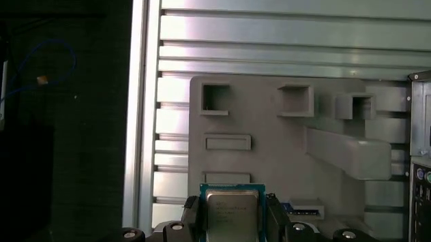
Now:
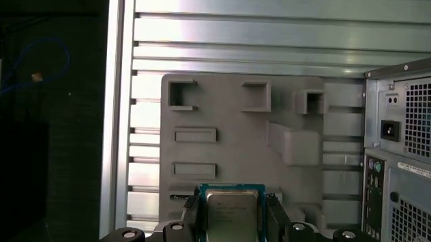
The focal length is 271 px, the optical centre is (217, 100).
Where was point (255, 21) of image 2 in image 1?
[290, 19]
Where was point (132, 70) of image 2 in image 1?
[158, 71]
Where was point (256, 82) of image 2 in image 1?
[297, 85]
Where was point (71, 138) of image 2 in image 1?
[77, 142]
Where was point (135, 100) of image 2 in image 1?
[160, 104]
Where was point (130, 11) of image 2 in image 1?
[156, 8]
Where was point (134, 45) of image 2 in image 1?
[159, 44]
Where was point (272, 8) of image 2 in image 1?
[309, 5]
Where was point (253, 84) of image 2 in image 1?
[292, 87]
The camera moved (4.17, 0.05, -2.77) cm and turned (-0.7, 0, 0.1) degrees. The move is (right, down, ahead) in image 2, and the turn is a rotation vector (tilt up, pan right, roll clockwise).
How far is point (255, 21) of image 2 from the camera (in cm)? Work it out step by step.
Match in image 1: (290, 19)
Lens distortion: small
With the camera's turn undone = (290, 19) rotated by (0.7, 0, -0.1) degrees = (290, 15)
Parallax in x = 290 - 255 = 35 px
Pixels from centre = 290 - 217 = 73 px
Depth = (focal length × move right - pixels from centre × move ahead) / parallax = (271 × 4.17 - 73 × (-2.77)) / 35 = (1130.07 - (-202.21)) / 35 = 1332.28 / 35 = 38.1 cm
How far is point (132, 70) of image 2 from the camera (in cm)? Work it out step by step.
Match in image 1: (158, 71)
Lens distortion: small
With the camera's turn undone = (158, 71) rotated by (0.7, 0, -0.1) degrees = (158, 68)
Parallax in x = 158 - 132 = 26 px
Pixels from centre = 158 - 217 = -59 px
Depth = (focal length × move right - pixels from centre × move ahead) / parallax = (271 × 4.17 - (-59) × (-2.77)) / 26 = (1130.07 - 163.43) / 26 = 966.64 / 26 = 37.2 cm
